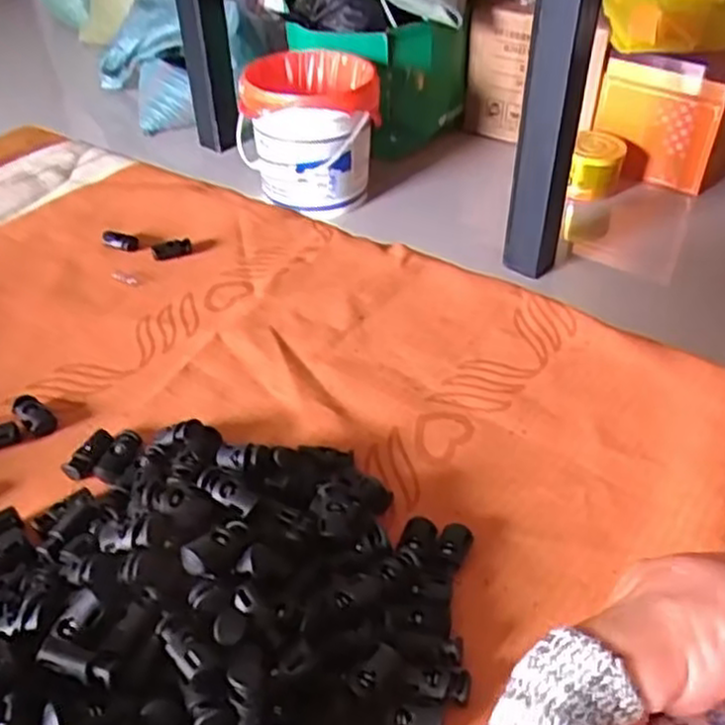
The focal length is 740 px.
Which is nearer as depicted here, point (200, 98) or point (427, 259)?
point (427, 259)

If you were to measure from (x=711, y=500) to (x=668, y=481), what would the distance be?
2.0 cm

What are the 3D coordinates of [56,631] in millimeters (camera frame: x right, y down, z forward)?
(-103, 91, 250)

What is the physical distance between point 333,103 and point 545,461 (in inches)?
47.21

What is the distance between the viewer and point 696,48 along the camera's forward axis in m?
1.47

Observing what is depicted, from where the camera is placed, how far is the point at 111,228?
53.7cm

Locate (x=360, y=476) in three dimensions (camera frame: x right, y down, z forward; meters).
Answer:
(-0.001, 0.053, 0.344)

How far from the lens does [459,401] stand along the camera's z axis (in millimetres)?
394

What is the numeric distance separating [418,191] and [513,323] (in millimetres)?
1255

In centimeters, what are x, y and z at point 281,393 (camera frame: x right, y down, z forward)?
(-4.4, 1.7, 40.2)

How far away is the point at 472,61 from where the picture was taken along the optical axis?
1721 millimetres

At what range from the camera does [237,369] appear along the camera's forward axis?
16.48 inches

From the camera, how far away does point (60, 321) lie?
1.504 ft

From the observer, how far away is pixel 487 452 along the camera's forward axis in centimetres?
36.7

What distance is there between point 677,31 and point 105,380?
143.8 centimetres

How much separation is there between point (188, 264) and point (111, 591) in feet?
0.90

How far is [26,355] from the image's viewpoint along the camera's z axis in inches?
17.00

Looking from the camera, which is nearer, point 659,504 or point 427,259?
point 659,504

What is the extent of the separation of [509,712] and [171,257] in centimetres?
41.5

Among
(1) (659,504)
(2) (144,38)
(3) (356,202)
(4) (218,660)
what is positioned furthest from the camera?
(2) (144,38)

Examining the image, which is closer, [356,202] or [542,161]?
[542,161]

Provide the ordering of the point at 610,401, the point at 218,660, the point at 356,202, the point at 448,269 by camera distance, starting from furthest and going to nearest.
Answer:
1. the point at 356,202
2. the point at 448,269
3. the point at 610,401
4. the point at 218,660

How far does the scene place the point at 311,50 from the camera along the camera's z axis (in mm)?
1496
